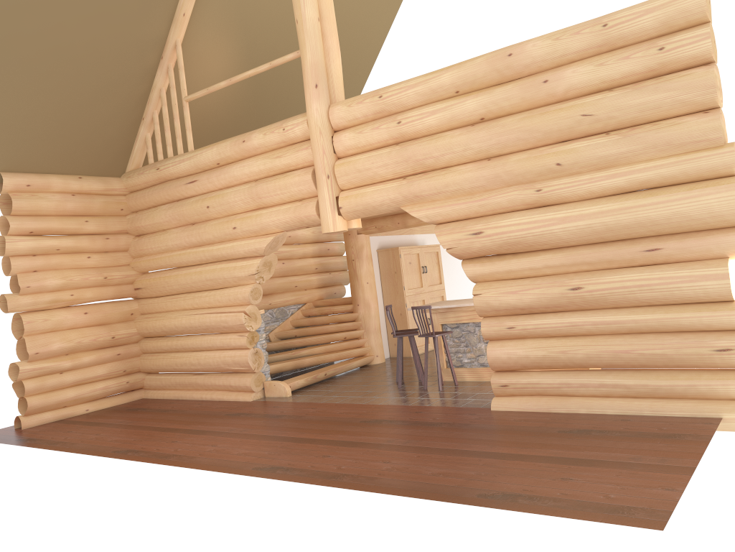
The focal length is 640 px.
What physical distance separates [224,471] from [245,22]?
924 centimetres

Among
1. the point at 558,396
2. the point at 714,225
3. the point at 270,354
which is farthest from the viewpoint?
the point at 270,354

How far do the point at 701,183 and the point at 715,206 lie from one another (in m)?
0.30

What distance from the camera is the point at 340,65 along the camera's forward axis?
32.4 ft

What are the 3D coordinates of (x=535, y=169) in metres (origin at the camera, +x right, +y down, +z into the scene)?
(2.01, -1.28, 7.64)

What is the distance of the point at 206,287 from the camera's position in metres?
11.5

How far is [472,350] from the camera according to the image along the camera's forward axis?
1024 centimetres

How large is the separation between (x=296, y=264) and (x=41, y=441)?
19.8ft

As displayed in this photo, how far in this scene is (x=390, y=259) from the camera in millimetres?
13994

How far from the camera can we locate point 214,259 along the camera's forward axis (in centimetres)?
1129

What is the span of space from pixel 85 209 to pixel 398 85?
666 cm

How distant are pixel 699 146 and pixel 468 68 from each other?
115 inches

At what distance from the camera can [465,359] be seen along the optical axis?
10360 mm

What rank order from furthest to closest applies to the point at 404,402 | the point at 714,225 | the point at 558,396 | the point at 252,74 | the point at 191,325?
the point at 191,325
the point at 252,74
the point at 404,402
the point at 558,396
the point at 714,225

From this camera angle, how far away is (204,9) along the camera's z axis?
465 inches

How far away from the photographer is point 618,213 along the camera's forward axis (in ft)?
23.2

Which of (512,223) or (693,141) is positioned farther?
(512,223)

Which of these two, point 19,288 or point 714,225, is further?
point 19,288

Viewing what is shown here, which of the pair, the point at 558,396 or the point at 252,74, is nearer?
the point at 558,396

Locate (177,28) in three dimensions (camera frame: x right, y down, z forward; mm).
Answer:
(-3432, -4470, 11506)

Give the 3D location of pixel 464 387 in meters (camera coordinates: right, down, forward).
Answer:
(1.50, 1.71, 9.83)

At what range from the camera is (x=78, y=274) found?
11724mm

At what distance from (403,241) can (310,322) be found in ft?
10.3
